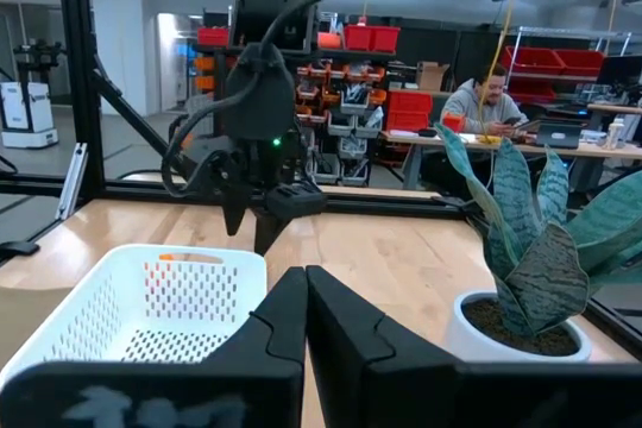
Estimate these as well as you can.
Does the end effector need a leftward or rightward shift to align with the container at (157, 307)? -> Left.
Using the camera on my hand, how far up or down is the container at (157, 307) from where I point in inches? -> 6.4 in down.
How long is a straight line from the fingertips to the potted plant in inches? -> 8.2 in.
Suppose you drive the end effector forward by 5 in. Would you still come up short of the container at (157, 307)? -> Yes.
